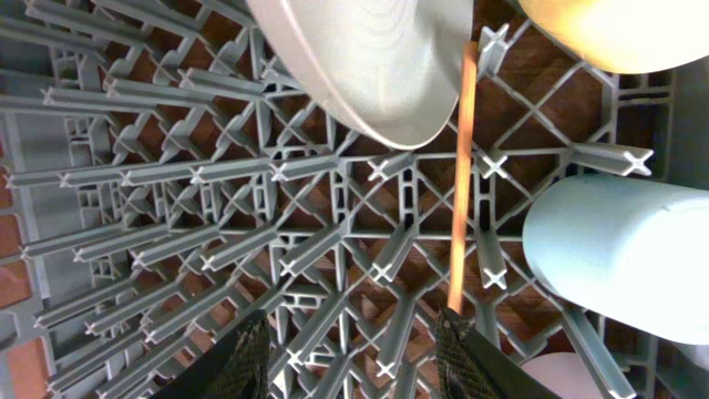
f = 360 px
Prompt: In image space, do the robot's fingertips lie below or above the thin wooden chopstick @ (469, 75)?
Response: below

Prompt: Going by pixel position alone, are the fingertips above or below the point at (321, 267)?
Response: below

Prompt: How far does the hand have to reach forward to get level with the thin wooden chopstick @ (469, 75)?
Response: 12.9 cm

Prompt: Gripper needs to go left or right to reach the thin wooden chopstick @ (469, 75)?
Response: right

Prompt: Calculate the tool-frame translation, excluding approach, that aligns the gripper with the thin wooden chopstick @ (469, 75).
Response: right by 6.1 cm, then up by 4.8 cm

